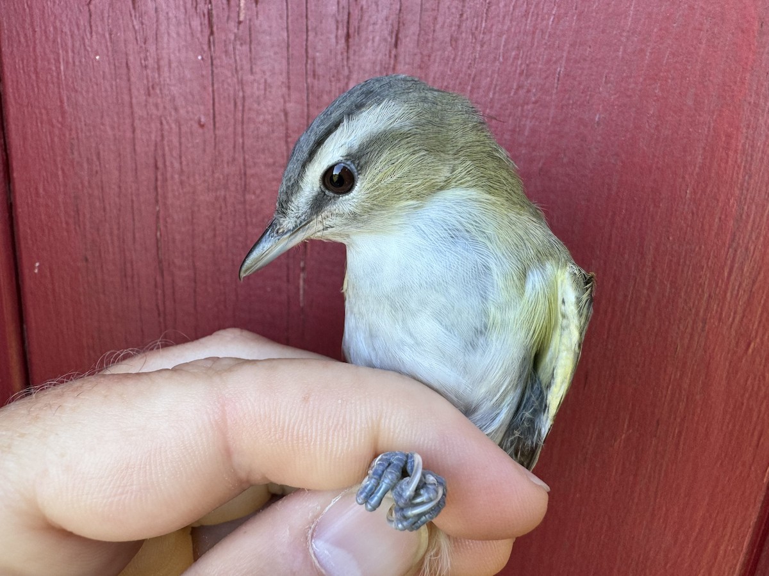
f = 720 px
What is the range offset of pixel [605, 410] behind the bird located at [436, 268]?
about 0.020 m
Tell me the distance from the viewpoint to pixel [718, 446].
about 0.115 m
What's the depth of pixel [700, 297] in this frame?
about 0.108 m
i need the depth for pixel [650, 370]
about 0.113 m
